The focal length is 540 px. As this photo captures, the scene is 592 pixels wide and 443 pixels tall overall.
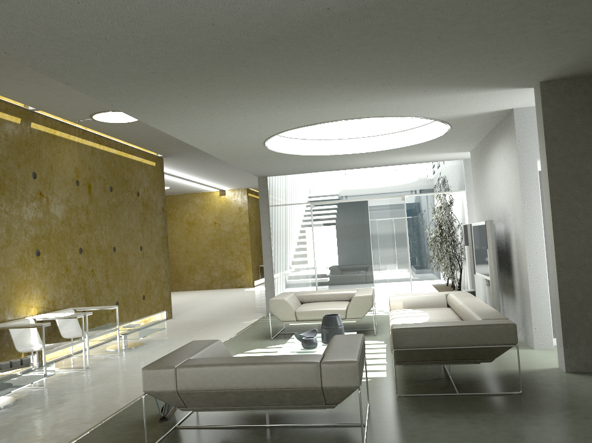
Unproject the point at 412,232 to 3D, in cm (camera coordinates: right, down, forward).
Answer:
(347, 34, 1614)

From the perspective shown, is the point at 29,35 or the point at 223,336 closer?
the point at 29,35

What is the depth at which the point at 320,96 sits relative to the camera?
509cm

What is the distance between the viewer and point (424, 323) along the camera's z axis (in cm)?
469

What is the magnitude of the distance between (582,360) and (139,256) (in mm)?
7324

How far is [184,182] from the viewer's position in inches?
610

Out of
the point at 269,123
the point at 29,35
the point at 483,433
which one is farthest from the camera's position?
the point at 269,123

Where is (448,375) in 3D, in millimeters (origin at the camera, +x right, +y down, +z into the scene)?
(1437, 1448, 5116)

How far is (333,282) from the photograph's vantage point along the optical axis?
10.3 m

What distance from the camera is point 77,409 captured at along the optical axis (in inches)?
191

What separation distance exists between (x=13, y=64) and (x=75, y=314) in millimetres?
2940

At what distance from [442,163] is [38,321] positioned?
719 centimetres

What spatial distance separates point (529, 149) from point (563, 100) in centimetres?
108

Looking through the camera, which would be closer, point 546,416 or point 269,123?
point 546,416

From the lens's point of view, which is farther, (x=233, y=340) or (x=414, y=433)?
(x=233, y=340)

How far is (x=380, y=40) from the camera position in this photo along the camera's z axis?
3.74 metres

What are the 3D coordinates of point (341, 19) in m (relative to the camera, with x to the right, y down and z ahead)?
(0.28, -1.24, 3.33)

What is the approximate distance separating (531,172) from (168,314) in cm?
750

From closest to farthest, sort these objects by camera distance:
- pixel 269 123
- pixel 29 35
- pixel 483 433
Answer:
pixel 29 35, pixel 483 433, pixel 269 123

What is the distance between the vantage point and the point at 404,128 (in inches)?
321

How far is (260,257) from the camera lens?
63.4 ft

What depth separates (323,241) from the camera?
34.0ft

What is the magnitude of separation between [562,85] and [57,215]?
6.33 metres
